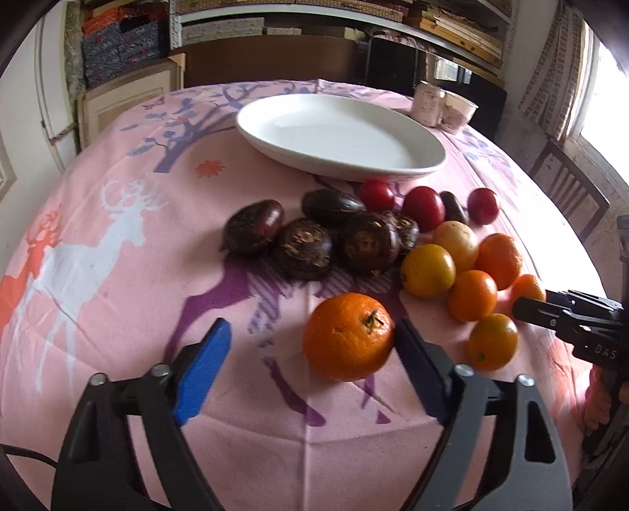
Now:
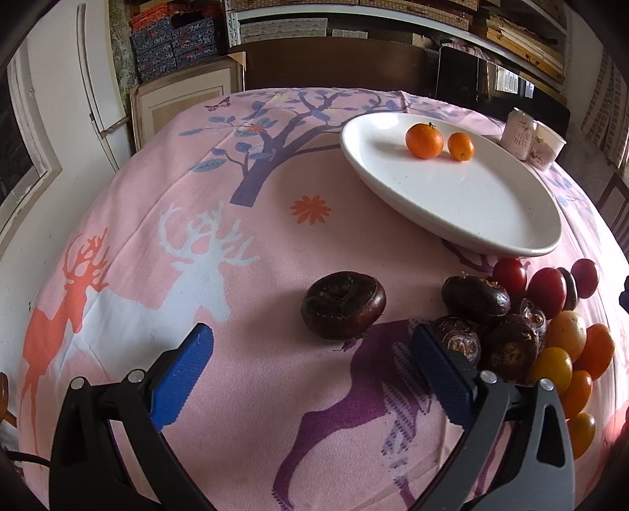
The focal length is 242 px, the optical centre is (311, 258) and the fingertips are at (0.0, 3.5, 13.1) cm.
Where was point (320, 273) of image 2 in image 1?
[208, 206]
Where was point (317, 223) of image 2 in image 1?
[212, 176]
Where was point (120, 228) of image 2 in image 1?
[71, 201]
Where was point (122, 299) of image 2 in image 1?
[72, 246]
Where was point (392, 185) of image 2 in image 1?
[269, 140]
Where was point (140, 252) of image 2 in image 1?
[86, 212]
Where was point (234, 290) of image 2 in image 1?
[149, 225]
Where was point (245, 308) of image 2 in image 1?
[155, 235]
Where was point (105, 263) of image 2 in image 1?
[60, 227]
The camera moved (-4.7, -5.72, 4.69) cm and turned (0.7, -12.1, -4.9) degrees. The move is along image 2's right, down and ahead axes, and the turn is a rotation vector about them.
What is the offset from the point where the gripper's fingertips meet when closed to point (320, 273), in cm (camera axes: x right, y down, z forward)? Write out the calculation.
In image 1: (208, 206)
Lens distortion: too large to triangulate
Depth by eye ≈ 15.7 cm
Right of the camera = (x - centre x) · depth / focal length = (320 - 311) · 15.7 / 242 = 0.6 cm
Down from the camera = (y - centre y) · depth / focal length = (273 - 258) · 15.7 / 242 = 1.0 cm
Offset = (right, down, depth) - fingertips = (0.6, 1.0, 15.7) - (0.0, 3.5, 13.1) = (0.6, -2.5, 2.6) cm
Would the fingertips close on that exact spot? no
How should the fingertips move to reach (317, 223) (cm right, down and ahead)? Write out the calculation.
In image 1: (212, 176)
Lens distortion: too large to triangulate
Depth by eye ≈ 18.5 cm
Right of the camera = (x - centre x) · depth / focal length = (317 - 311) · 18.5 / 242 = 0.5 cm
Down from the camera = (y - centre y) · depth / focal length = (223 - 258) · 18.5 / 242 = -2.7 cm
Offset = (right, down, depth) - fingertips = (0.5, -2.7, 18.5) - (0.0, 3.5, 13.1) = (0.5, -6.2, 5.4) cm
Would the fingertips close on that exact spot? no
